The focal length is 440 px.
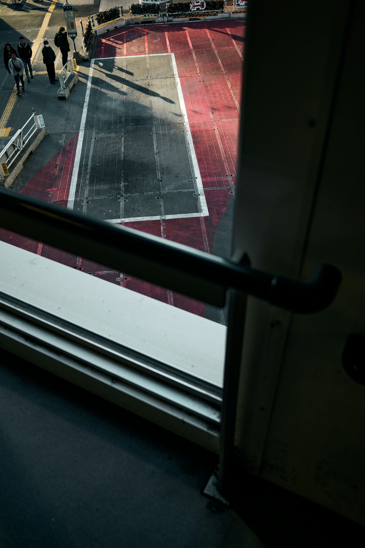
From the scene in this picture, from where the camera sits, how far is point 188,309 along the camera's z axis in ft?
28.9

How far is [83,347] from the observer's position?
1804 millimetres

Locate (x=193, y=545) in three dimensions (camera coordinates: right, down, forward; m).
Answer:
(0.04, 0.90, 1.48)

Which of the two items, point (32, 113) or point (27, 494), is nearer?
point (27, 494)

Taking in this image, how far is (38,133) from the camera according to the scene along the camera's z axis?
12.5m

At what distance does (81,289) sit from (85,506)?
0.84m

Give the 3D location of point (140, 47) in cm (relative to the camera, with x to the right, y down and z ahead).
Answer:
(-164, -886, 1719)

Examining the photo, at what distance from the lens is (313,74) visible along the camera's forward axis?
0.75m

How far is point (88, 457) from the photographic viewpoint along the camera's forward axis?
1717 millimetres

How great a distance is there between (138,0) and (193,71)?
350 inches

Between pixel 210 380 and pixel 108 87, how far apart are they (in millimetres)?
15090

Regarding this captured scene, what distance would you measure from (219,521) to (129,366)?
621mm

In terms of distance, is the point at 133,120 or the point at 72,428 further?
the point at 133,120

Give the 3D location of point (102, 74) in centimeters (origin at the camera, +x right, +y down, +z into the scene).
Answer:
(-283, -709, 1560)

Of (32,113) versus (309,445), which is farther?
(32,113)

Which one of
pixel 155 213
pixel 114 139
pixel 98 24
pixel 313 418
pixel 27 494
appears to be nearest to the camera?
pixel 313 418

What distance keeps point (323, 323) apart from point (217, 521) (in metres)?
0.90

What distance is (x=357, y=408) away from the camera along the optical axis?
3.85ft

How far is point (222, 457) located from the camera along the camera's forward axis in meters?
1.43

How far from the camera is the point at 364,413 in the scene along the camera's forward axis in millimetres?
1167

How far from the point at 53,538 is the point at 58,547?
3cm

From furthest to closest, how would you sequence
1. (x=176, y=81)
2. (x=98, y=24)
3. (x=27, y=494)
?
(x=98, y=24), (x=176, y=81), (x=27, y=494)

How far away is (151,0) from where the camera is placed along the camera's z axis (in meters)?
19.5
